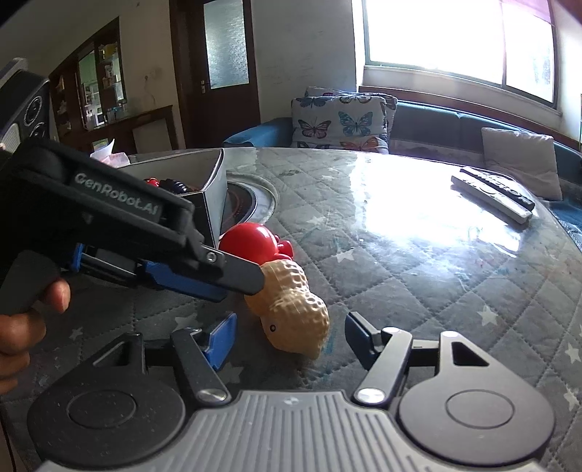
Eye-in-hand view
**Find which of the peanut located at (x=294, y=309) and pixel (x=304, y=102) lies farther from the camera.
(A) pixel (x=304, y=102) (B) the peanut located at (x=294, y=309)**
(A)

**Can you estimate how far the peanut located at (x=294, y=309) is from the red toy located at (x=254, y=241)?
(A) 11 cm (B) 7 cm**
(B)

**The red toy located at (x=254, y=241) — depth?
(A) 21 cm (B) 37 cm**
(A)

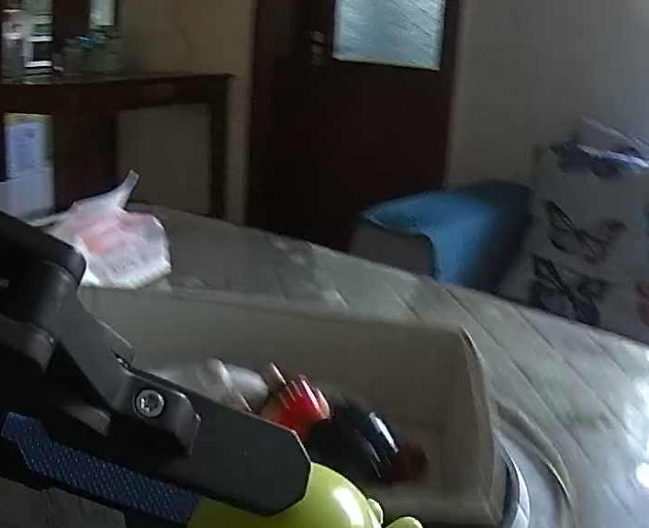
**Find which of pixel (x=611, y=522) and the butterfly cushion located at (x=644, y=244) lies farther from the camera.
(A) pixel (x=611, y=522) (B) the butterfly cushion located at (x=644, y=244)**
(B)

**Can you estimate how far pixel (x=519, y=70) is from the butterfly cushion located at (x=644, y=244)?
(A) 38 cm (B) 157 cm (C) 77 cm (D) 319 cm**
(C)

**Pixel (x=519, y=70) — depth?
(A) 203 cm (B) 420 cm (C) 98 cm**
(A)

